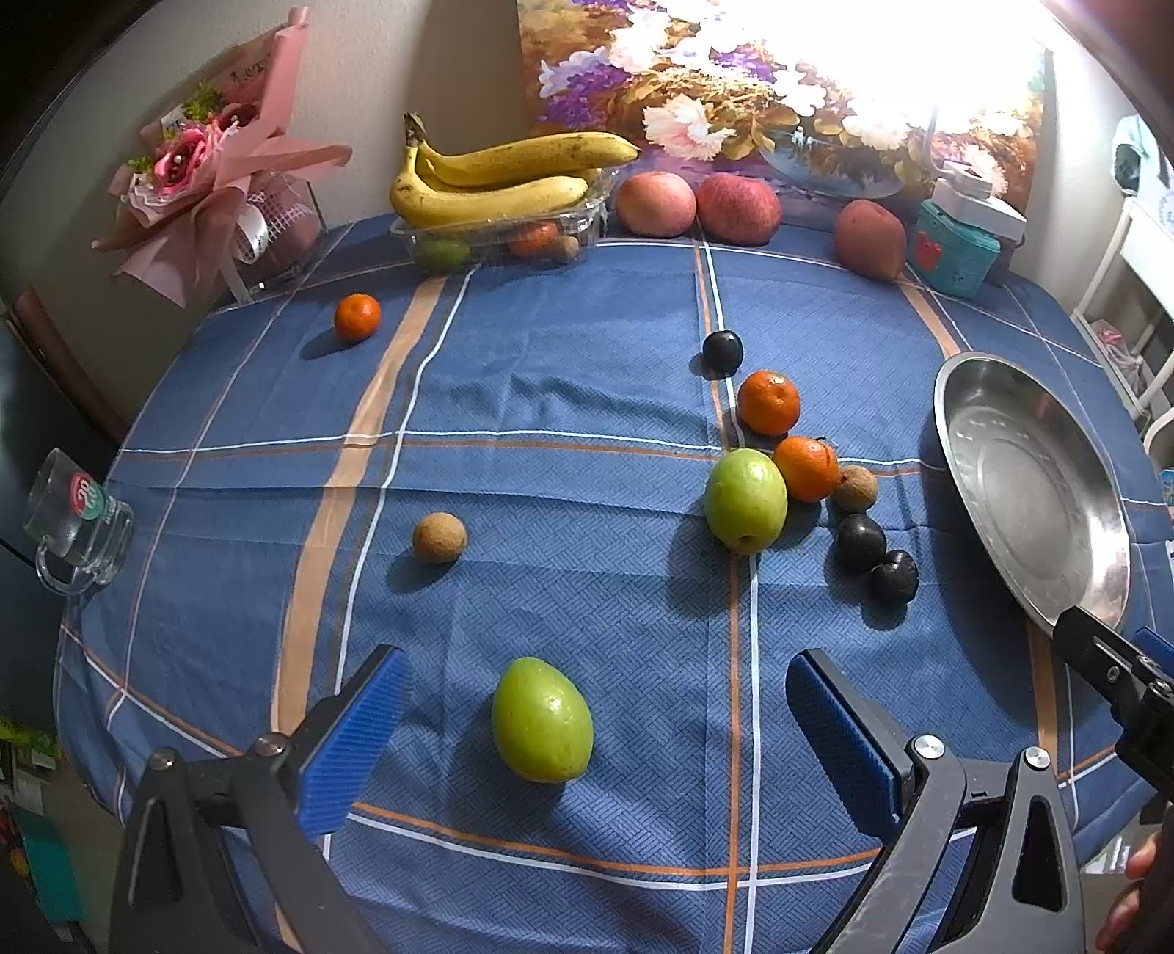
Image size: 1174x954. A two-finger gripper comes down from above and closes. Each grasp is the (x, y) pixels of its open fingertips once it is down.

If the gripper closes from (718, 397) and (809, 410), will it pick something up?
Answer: Yes

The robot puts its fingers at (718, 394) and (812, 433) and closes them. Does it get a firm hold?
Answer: Yes

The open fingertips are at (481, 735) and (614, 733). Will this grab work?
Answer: Yes

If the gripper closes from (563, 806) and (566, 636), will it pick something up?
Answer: Yes

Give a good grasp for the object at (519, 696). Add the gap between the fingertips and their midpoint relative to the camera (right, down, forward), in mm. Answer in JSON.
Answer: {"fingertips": [[477, 717], [618, 721]], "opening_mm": 60, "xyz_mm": [-20, 85, 172]}

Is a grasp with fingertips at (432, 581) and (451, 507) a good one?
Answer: Yes

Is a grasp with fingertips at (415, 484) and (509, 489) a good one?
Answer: No

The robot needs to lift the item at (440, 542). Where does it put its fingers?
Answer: [[409, 575], [479, 513]]

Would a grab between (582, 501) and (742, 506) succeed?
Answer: No

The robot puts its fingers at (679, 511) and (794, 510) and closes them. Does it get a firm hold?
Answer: Yes

